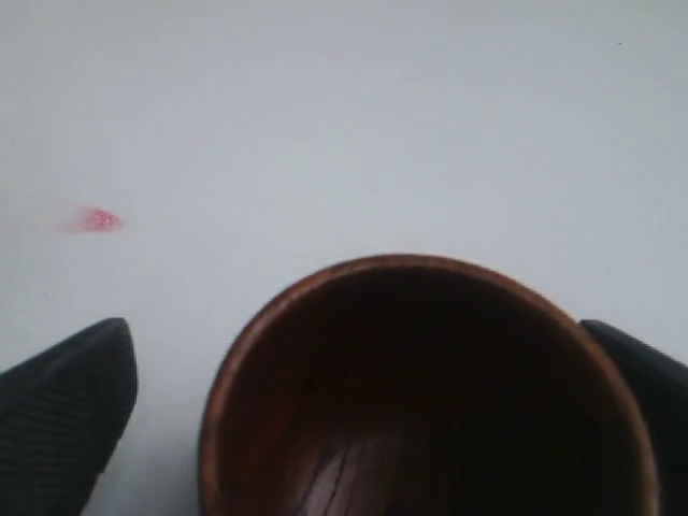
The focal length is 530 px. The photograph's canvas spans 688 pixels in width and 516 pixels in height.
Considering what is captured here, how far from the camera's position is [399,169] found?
232mm

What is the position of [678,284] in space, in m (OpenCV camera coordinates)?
(0.121, 0.017, 0.193)

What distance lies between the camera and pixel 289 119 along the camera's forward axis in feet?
0.834

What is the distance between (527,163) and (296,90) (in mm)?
119

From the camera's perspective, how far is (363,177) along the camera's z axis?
0.227 meters

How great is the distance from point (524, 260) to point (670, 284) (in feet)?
0.168

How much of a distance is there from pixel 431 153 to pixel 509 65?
92mm

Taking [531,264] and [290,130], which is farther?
[290,130]

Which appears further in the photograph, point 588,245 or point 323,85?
point 323,85

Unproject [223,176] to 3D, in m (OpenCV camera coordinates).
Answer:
(-0.051, -0.026, 0.225)

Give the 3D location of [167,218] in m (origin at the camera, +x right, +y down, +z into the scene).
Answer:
(-0.069, -0.007, 0.208)

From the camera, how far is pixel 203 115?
10.04 inches

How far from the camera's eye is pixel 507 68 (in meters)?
0.290

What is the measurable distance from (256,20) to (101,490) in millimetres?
268

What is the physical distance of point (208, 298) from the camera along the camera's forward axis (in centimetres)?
18.3

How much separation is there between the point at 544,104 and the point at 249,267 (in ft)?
0.566

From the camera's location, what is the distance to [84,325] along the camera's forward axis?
17.4 cm

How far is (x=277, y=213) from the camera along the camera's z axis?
0.212 m

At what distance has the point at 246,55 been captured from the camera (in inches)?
11.59

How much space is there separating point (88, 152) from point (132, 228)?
5.5 centimetres
